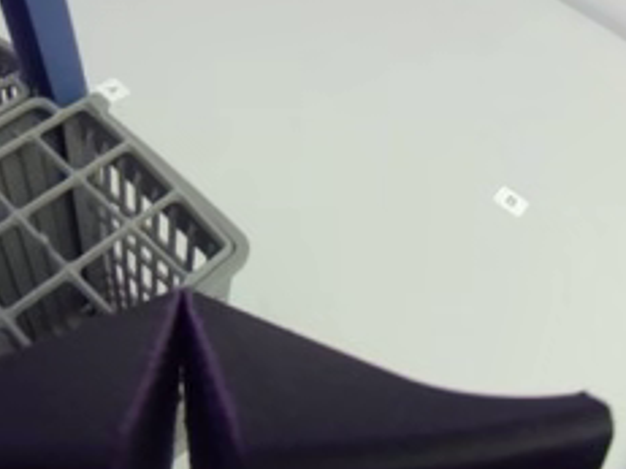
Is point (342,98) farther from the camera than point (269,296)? Yes.
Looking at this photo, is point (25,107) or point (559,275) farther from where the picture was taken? Point (559,275).
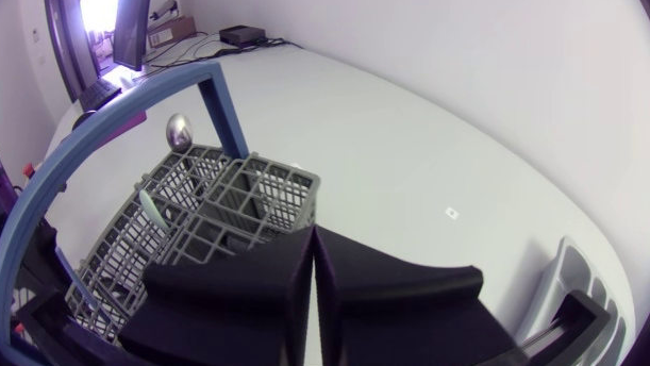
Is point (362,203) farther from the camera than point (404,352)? Yes.
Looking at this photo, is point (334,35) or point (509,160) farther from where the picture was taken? Point (334,35).
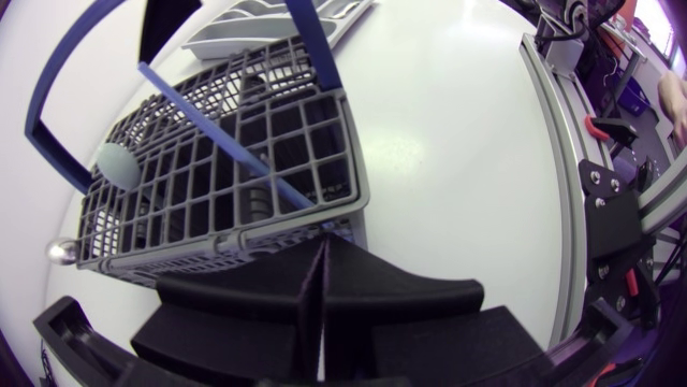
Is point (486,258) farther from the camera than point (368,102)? No.
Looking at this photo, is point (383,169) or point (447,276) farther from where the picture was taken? Point (383,169).
